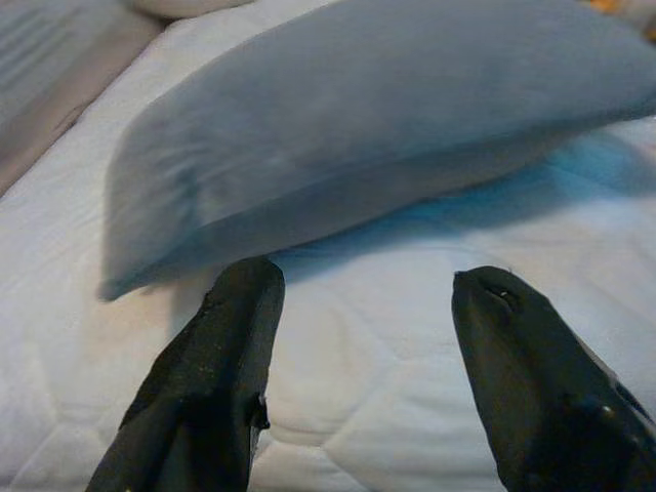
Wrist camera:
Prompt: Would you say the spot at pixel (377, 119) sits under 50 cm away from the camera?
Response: yes

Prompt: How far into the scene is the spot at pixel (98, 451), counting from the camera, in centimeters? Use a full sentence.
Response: In camera coordinates, the spot at pixel (98, 451) has a depth of 33 cm.

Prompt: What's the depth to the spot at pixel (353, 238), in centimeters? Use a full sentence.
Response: Relative to the camera, the spot at pixel (353, 238) sits at a depth of 37 cm.

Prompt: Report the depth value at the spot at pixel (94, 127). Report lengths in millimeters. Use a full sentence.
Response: The spot at pixel (94, 127) appears at a camera distance of 715 mm.

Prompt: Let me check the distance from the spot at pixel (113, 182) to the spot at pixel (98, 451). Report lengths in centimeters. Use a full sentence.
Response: The straight-line distance between the spot at pixel (113, 182) and the spot at pixel (98, 451) is 22 cm.

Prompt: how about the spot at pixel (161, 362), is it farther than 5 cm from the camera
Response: yes

